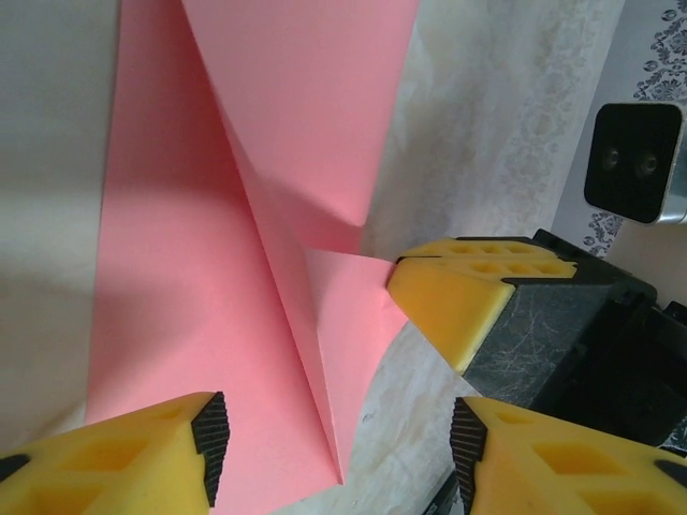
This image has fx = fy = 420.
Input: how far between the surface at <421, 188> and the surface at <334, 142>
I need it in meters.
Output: 0.07 m
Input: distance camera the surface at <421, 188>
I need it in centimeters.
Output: 20 cm
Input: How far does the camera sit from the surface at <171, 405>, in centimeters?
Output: 8 cm
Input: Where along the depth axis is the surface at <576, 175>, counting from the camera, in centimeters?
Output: 57 cm
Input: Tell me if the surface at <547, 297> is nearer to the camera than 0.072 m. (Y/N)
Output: N
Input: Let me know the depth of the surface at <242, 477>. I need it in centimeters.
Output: 15 cm
